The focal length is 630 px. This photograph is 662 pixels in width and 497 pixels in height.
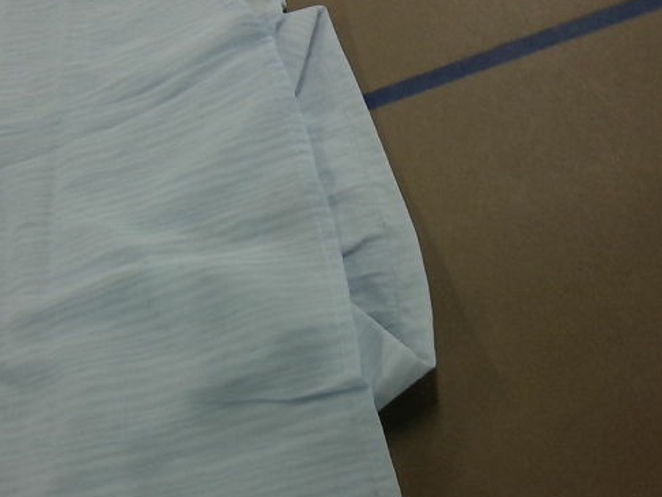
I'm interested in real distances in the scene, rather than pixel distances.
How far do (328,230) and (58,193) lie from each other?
158 millimetres

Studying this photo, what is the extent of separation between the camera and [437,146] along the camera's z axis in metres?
0.28

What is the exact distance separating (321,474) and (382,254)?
93 mm

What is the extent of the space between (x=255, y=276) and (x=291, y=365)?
1.76 inches

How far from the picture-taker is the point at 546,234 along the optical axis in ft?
0.83

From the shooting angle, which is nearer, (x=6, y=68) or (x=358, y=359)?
(x=358, y=359)

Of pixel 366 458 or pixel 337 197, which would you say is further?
pixel 337 197

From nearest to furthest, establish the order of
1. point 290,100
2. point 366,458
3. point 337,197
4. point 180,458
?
point 366,458 < point 180,458 < point 337,197 < point 290,100

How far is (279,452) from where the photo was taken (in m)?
0.25

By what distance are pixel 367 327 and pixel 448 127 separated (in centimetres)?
9.8

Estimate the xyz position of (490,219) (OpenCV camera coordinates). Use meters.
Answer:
(0.066, -0.012, 0.263)

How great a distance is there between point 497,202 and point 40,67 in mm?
288

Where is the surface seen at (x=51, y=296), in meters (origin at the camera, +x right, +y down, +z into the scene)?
(-0.138, 0.024, 0.310)

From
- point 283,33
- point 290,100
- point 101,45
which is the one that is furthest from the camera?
point 101,45

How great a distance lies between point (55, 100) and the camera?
1.211 ft

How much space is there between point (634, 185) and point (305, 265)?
0.453 ft

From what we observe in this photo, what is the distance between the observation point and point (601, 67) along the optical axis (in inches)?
10.75

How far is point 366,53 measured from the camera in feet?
1.03

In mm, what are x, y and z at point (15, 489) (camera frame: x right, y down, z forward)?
(-141, 108, 280)

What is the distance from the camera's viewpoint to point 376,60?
31.0cm

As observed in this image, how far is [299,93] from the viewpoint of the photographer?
0.32 metres

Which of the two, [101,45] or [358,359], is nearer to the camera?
[358,359]

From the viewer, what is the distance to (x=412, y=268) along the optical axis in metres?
0.26
